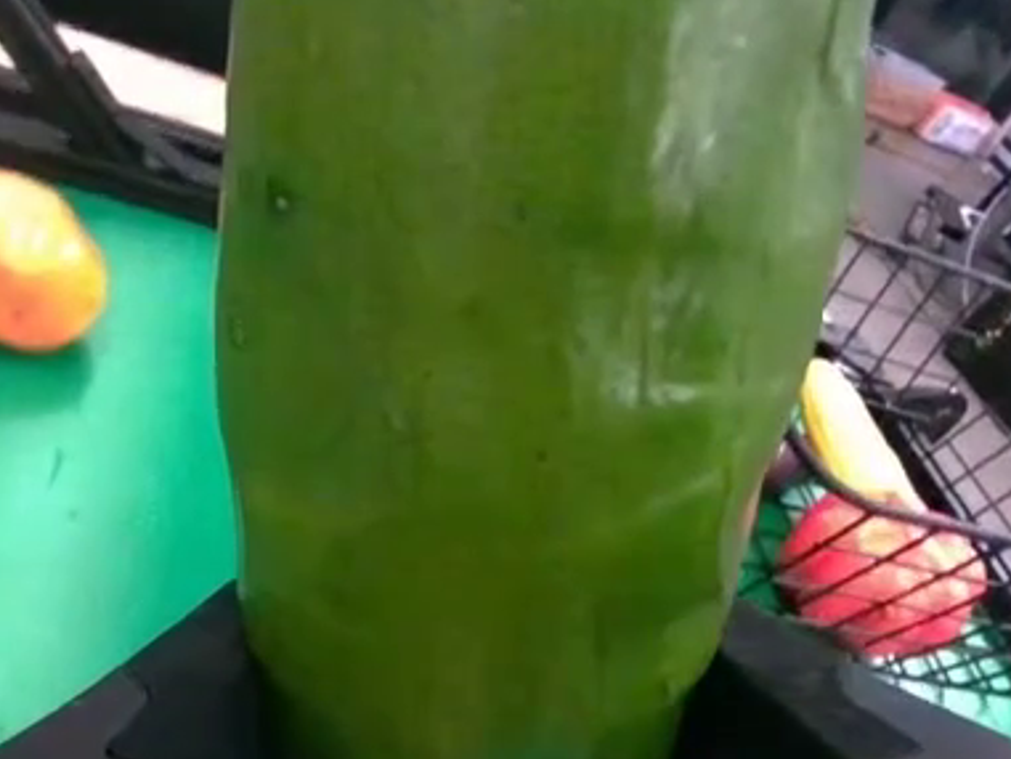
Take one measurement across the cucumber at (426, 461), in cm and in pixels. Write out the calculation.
Real size ≈ 4.5 cm
Edges: (232, 461), (762, 461)
Apparent size = 762 − 232 = 530 px
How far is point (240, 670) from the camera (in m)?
0.075
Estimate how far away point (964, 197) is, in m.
4.112
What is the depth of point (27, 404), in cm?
33.4
